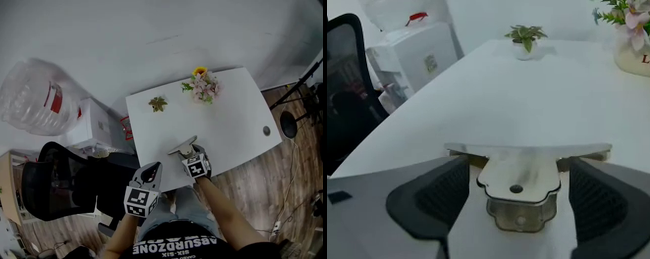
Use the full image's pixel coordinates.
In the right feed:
the cream pot at pixel (643, 62) distance from viewpoint: 15.8 centimeters
distant one of the point at (528, 65), the point at (456, 2): The point at (456, 2)
nearest pick (the point at (380, 113), the point at (623, 154)): The point at (623, 154)
d(the cream pot at pixel (643, 62), the point at (518, 101)): 24.5 centimeters
the point at (446, 0) camera depth: 47.3 centimeters
the point at (580, 66) observed depth: 24.3 centimeters
depth to the point at (518, 101): 22.2 centimeters
point-to-point distance the point at (456, 2)–the point at (528, 65): 47.0 centimeters
